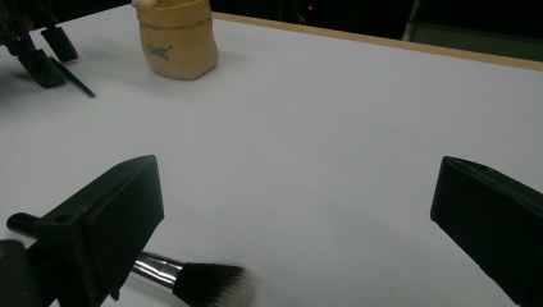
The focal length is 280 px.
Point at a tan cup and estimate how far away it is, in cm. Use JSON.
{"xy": [176, 22], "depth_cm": 27.1}
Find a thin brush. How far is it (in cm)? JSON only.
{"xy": [210, 284], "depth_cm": 12.6}
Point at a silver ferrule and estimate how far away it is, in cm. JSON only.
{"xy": [155, 269], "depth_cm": 13.9}
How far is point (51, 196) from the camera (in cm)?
18.9
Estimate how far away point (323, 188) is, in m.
0.188
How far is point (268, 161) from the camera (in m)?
0.210
